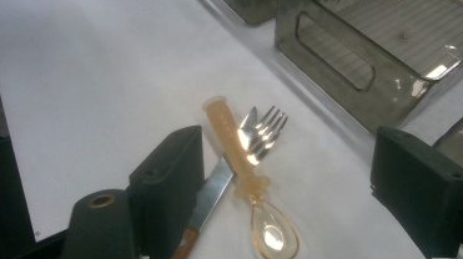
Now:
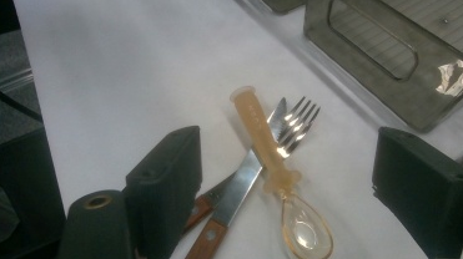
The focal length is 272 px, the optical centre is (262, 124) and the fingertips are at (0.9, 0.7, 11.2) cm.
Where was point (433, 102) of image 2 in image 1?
[390, 112]
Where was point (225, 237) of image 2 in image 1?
[196, 242]
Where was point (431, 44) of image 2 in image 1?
[386, 60]
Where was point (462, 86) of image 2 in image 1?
[412, 97]
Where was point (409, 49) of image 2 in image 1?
[368, 63]
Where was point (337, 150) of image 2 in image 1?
[304, 156]
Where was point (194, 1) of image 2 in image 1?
[169, 11]
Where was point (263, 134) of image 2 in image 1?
[233, 142]
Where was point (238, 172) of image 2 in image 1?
[210, 179]
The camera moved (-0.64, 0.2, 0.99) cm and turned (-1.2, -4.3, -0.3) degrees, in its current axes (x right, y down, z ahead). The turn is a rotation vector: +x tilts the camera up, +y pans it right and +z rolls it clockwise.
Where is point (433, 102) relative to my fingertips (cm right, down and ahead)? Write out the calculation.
Match in image 1: (390, 112)
Lens distortion: small
Corrected for the turn = (390, 112) rotated by (1.2, 4.3, 0.3) degrees = (416, 106)
Shift in x = 416 − 433 = -17 px
Pixels from centre = 416 − 262 = 154 px
Depth = (focal length × move right − pixels from centre × move ahead) ÷ shift = (272 × (-0.64) − 154 × 0.99) ÷ (-17) = (-174.08 − 152.46) ÷ (-17) = -326.54 ÷ (-17) = 19.2 cm
Right of the camera = (x − centre x) × depth ÷ focal length = (433 − 262) × 19.2 ÷ 272 = 12.1 cm
Down from the camera = (y − centre y) × depth ÷ focal length = (102 − 124) × 19.2 ÷ 272 = -1.6 cm
Offset = (right, down, depth) − fingertips = (12.1, -1.6, 19.2) − (0.9, 0.7, 11.2) = (11.2, -2.3, 8.0) cm
Between the fingers? no
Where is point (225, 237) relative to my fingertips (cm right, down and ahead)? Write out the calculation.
Match in image 1: (196, 242)
Lens distortion: small
Corrected for the turn = (196, 242) rotated by (1.2, 4.3, 0.3) degrees = (217, 233)
Shift in x = 217 − 225 = -8 px, too small to triangulate
Depth ≈ 17.4 cm
Right of the camera = (x − centre x) × depth ÷ focal length = (225 − 262) × 17.4 ÷ 272 = -2.4 cm
Down from the camera = (y − centre y) × depth ÷ focal length = (237 − 124) × 17.4 ÷ 272 = 7.2 cm
Offset = (right, down, depth) − fingertips = (-2.4, 7.2, 17.4) − (0.9, 0.7, 11.2) = (-3.3, 6.5, 6.2) cm
Between the fingers? no
